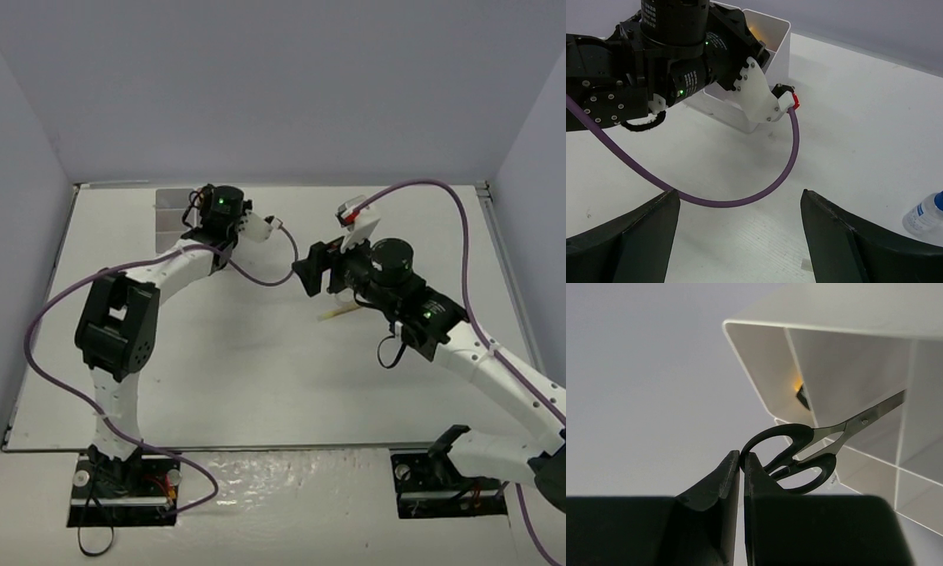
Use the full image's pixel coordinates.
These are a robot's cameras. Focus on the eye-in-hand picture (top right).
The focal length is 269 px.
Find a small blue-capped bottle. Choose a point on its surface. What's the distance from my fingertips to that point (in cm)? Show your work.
Where the fingertips would meet: pixel (738, 195), depth ≈ 14.9 cm
Small blue-capped bottle: pixel (930, 212), depth ≈ 30.6 cm
Ahead = object depth - fingertip depth = 30.6 - 14.9 = 15.7 cm
Right of the fingertips ≈ 22.3 cm
Down from the fingertips ≈ 4.1 cm
Straight-line distance = √(ahead² + right² + down²) = √(15.7² + 22.3² + 4.1²) = 27.6 cm
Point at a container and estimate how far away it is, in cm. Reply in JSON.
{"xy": [764, 34], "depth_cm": 47.2}
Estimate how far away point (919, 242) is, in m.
0.074
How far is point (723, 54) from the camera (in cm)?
29.7
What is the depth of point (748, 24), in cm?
47.2
